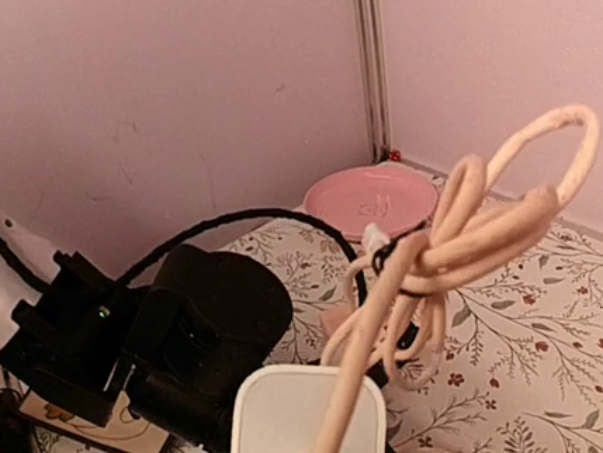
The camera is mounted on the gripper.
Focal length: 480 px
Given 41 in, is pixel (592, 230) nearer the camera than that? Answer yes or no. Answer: Yes
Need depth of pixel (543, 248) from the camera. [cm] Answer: Looks like 58.7 cm.
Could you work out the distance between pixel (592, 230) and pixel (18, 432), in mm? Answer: That's roughly 793 mm.
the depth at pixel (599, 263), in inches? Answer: Looks like 21.3 in.
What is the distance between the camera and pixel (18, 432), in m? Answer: 0.417 m.
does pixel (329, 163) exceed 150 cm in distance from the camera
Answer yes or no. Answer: No
